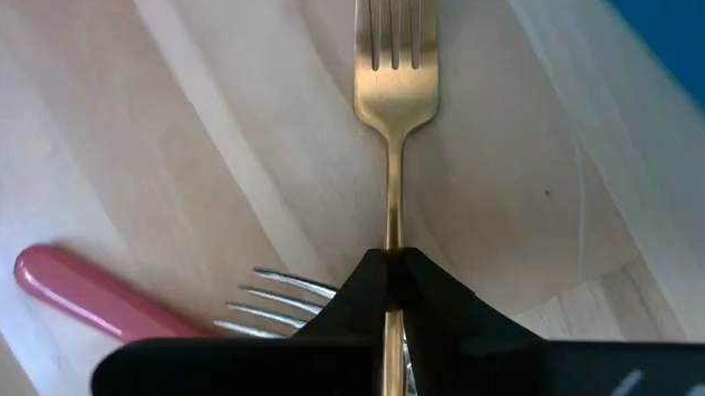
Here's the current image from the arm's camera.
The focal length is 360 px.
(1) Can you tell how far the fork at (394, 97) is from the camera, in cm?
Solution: about 10 cm
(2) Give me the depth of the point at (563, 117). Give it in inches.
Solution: about 4 in
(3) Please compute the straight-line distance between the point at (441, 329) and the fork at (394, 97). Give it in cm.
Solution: about 6 cm
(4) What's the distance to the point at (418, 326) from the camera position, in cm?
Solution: about 8 cm
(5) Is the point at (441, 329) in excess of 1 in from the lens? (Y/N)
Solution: Y
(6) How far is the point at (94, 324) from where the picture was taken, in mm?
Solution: about 120 mm
